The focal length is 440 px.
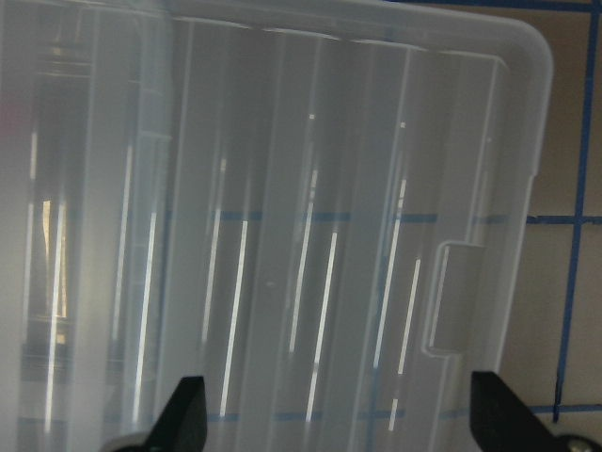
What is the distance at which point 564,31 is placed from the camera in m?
0.487

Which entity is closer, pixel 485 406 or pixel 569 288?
pixel 485 406

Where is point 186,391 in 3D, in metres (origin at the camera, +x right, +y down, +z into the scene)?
(-0.036, 0.051, 0.135)

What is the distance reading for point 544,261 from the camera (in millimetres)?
520

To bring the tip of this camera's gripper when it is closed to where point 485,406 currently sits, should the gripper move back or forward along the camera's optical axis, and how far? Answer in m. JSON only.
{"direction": "back", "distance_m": 0.027}

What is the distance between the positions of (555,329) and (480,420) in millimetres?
472

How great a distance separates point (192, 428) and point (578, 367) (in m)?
0.569

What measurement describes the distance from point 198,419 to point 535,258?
1.610ft

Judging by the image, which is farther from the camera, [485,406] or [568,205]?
[568,205]

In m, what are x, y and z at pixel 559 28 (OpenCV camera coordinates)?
(0.287, -0.221, 0.486)

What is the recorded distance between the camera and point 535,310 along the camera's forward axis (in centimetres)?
52.7

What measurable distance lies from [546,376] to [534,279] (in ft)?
0.413

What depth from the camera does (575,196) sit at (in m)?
0.512

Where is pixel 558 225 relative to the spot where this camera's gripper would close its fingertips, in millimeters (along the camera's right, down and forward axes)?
(289, -58, 355)

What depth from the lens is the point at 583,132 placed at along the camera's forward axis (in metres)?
0.503

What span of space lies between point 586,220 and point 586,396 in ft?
0.738

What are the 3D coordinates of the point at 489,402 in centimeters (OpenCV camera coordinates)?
(5.5, 5.2, 12.9)

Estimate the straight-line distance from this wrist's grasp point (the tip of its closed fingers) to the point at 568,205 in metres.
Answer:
0.471

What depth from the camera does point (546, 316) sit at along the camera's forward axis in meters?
0.529

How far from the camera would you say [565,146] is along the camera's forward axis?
1.653ft

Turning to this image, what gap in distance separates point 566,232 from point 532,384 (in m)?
0.193

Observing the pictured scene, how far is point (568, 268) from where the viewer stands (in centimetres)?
52.3

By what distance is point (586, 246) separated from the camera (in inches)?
20.53
